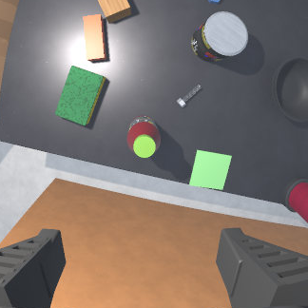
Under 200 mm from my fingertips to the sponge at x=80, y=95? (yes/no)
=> No
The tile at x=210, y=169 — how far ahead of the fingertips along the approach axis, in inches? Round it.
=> 15 in from the fingertips.
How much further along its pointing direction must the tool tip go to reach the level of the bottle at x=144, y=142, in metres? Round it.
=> Estimated 0.24 m.
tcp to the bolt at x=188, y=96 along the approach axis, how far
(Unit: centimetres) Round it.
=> The bolt at x=188, y=96: 38 cm.
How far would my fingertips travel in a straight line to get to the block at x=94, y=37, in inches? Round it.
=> That's about 16 in.
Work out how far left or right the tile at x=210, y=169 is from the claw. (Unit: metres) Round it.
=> Roughly 0.15 m right for the tile at x=210, y=169.
